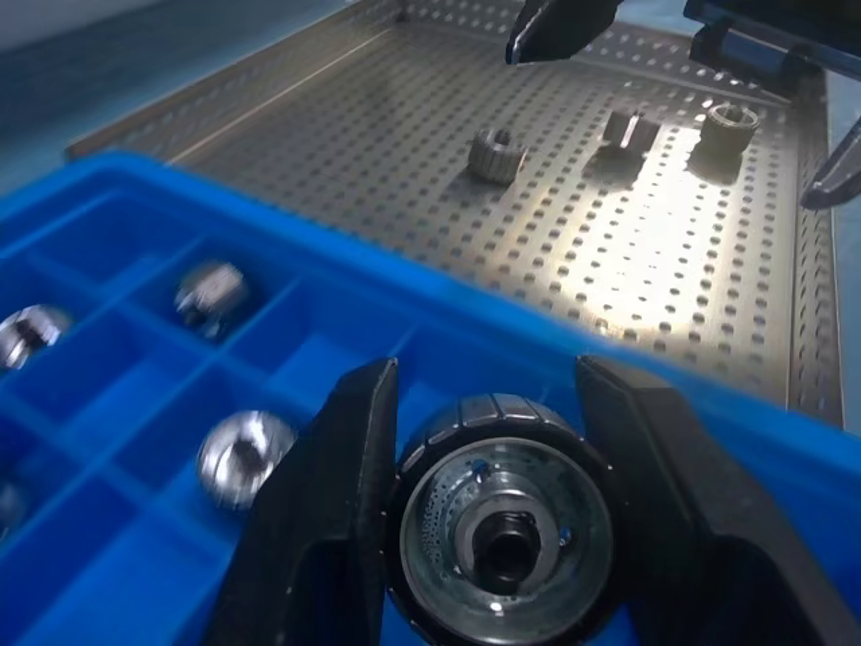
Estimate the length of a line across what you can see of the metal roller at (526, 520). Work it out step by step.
Real size: about 3.3 cm
Endpoints: (389, 520), (614, 520)
Size in the image = 614 - 389 = 225 px
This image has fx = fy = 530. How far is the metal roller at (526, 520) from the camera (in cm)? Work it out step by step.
Depth = focal length * real size / size in the image = 530 * 3.3 / 225 = 7.8 cm
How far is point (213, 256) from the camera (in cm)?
24.8
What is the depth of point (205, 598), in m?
0.143
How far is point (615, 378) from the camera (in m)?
0.086
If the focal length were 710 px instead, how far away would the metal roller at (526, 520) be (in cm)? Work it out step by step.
Depth = focal length * real size / size in the image = 710 * 3.3 / 225 = 10.4 cm
